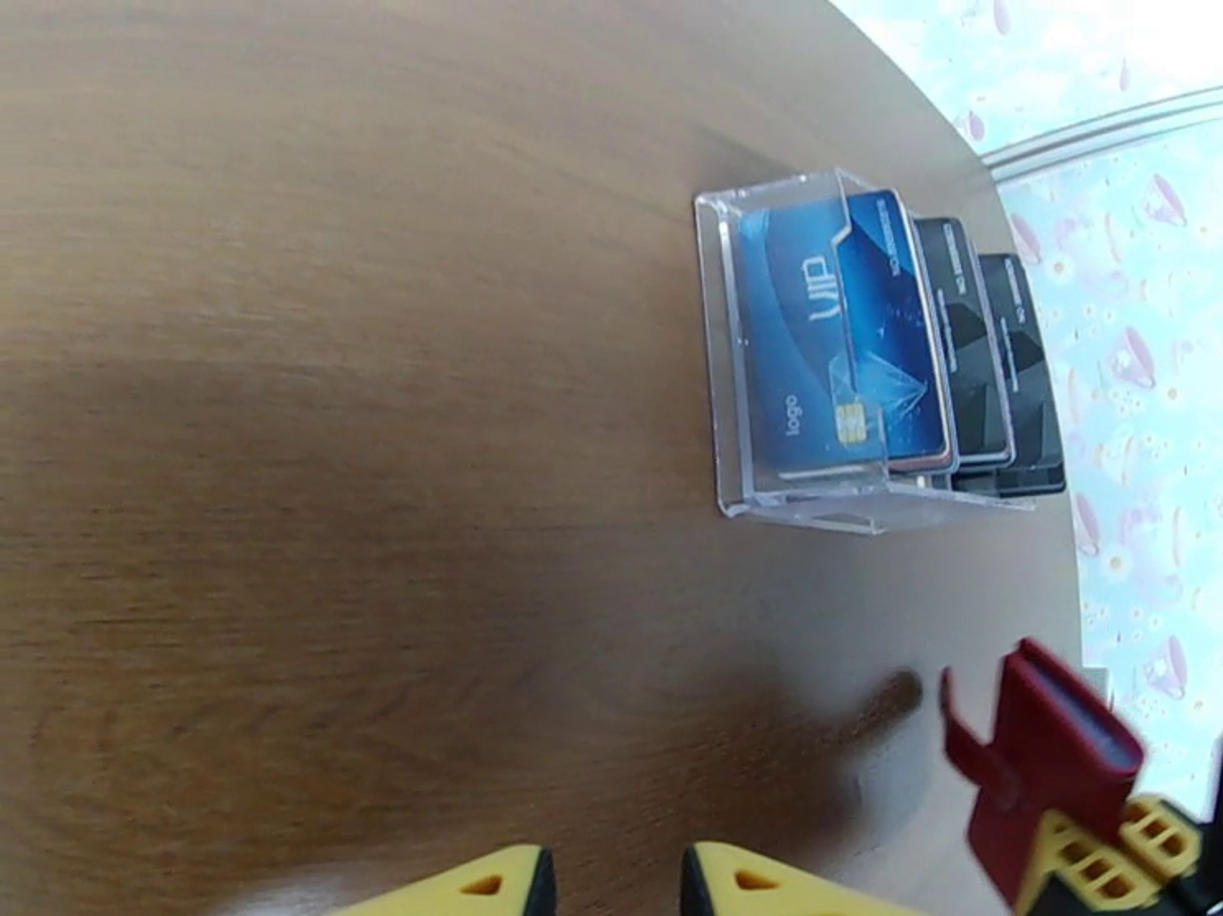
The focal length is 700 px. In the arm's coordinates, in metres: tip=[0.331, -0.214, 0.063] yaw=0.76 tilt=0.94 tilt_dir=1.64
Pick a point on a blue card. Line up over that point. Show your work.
Blue card: at (844, 359)
Spot straight below the gripper: (462, 798)
Offset right in the image: about 0.098 m
Offset up in the image: about 0.111 m
Image right, in the arm's axes = (cos(yaw), sin(yaw)) = (cos(0.76), sin(0.76)) = (0.725, 0.689)
Image up, in the arm's axes = (-sin(yaw), cos(yaw)) = (-0.689, 0.725)
Move = offset right * image right + offset up * image up = 0.098 * (0.725, 0.689) + 0.111 * (-0.689, 0.725) = (-0.005, 0.148) m
Goal = tip + move = (0.331, -0.214) + (-0.005, 0.148) = (0.326, -0.066) m
Distance to move = sqrt((-0.005)^2 + 0.148^2) = 0.148 m
Lined up before the move (within 0.02 m)? 0.148 >= 0.02, so no
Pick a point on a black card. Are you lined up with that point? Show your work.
Black card: at (958, 303)
Spot straight below the gripper: (462, 798)
Offset right in the image: about 0.135 m
Offset up in the image: about 0.138 m
Image right, in the arm's axes = (cos(yaw), sin(yaw)) = (cos(0.76), sin(0.76)) = (0.725, 0.689)
Image up, in the arm's axes = (-sin(yaw), cos(yaw)) = (-0.689, 0.725)
Move = offset right * image right + offset up * image up = 0.135 * (0.725, 0.689) + 0.138 * (-0.689, 0.725) = (0.003, 0.193) m
Goal = tip + move = (0.331, -0.214) + (0.003, 0.193) = (0.334, -0.021) m
Distance to move = sqrt(0.003^2 + 0.193^2) = 0.193 m
Lined up (within 0.02 m)? 0.193 >= 0.02, so no
